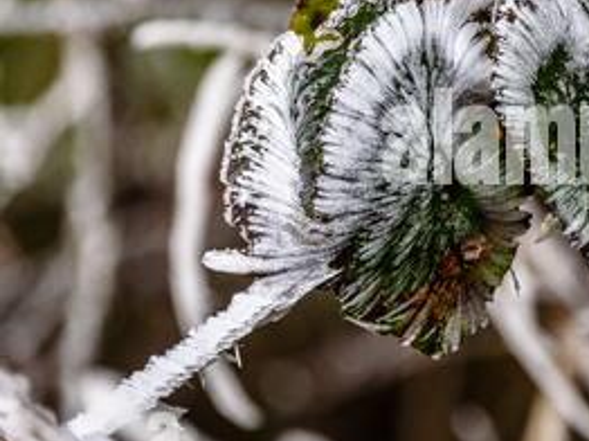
**How far is the frozen twig at x=196, y=219 to the frost-covered leaf at x=419, y=208?**
129 millimeters

**400 millimeters: is the spot at pixel x=569, y=19 farther than that from the camera?**
No

**Please tell me whether the spot at pixel x=495, y=37 or the frozen twig at x=196, y=219 is farther from the camera.**
The frozen twig at x=196, y=219

**Distance from the spot at pixel x=495, y=37 to the spot at pixel x=504, y=95?**
6 millimeters

